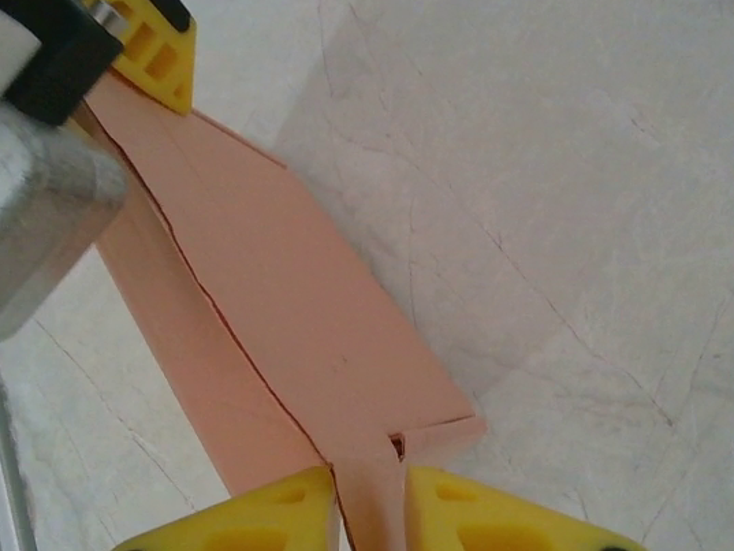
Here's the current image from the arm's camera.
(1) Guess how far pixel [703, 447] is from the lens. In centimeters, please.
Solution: Approx. 20.1 cm
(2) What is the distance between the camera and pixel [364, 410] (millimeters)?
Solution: Approx. 124 mm
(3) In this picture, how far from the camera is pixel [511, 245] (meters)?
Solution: Approx. 0.235 m
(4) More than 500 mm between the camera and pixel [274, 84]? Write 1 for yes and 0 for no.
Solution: 0
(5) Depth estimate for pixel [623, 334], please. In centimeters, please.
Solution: Approx. 21.7 cm
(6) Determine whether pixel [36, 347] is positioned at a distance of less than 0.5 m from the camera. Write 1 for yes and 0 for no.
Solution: 1
